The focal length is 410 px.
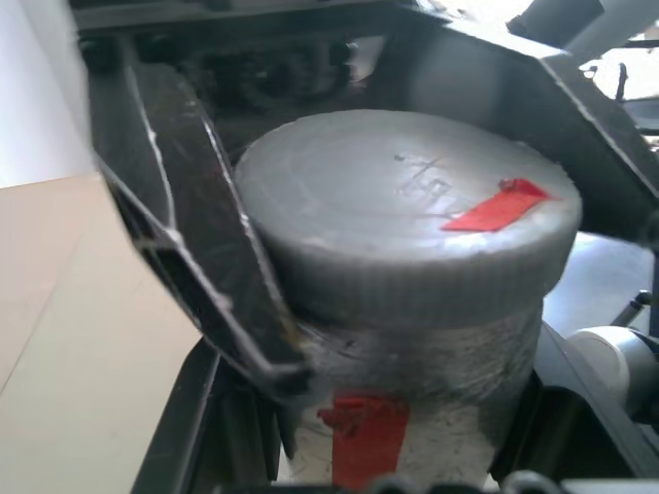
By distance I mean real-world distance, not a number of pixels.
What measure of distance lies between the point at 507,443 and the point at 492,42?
65mm

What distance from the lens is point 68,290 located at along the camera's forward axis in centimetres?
39.7

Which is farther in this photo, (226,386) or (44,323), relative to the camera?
(44,323)

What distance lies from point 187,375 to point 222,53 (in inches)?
2.21

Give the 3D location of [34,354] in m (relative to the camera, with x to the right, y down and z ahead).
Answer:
(-0.246, 0.089, 0.329)

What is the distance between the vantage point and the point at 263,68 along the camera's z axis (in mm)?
77

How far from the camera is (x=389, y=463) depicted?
0.061 meters

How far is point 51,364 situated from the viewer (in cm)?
31.9

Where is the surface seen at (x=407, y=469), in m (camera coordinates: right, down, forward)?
(0.012, 0.035, 0.063)

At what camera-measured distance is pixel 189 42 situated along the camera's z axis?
0.069 meters

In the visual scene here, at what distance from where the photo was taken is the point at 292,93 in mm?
82

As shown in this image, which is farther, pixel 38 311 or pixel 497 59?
pixel 38 311

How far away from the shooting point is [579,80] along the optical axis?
0.186 feet

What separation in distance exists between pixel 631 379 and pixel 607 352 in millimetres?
26

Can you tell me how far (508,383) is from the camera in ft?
0.193

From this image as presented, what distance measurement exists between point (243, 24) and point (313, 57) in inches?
0.59

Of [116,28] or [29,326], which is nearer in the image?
[116,28]

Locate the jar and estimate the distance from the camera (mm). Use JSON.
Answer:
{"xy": [421, 432], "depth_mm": 58}
